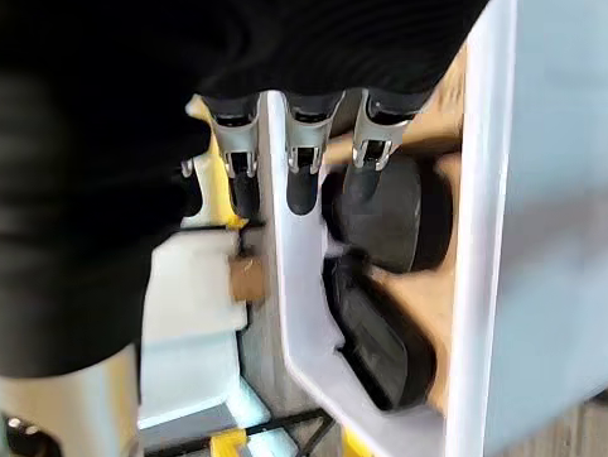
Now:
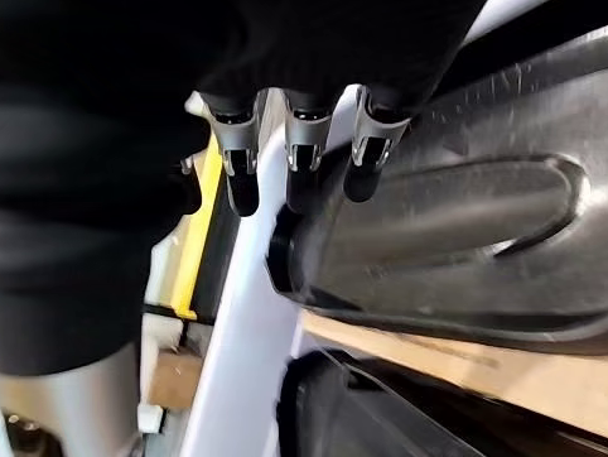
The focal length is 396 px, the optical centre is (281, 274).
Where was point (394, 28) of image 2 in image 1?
on the gripper
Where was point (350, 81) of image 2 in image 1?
on the gripper
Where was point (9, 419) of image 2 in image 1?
on the gripper
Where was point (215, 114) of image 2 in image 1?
on the gripper
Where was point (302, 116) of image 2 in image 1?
on the gripper
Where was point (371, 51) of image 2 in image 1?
on the gripper
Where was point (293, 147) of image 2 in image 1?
on the gripper
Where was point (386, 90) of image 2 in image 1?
on the gripper
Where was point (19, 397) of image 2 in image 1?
on the gripper
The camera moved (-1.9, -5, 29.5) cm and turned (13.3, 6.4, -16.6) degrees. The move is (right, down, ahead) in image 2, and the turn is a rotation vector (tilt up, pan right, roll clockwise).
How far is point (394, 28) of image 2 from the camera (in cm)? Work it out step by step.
In image 1: it moves with the camera, so can't triangulate
Depth: about 6.5 cm
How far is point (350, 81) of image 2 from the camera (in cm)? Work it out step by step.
In image 1: it moves with the camera, so can't triangulate
Depth: about 8.1 cm
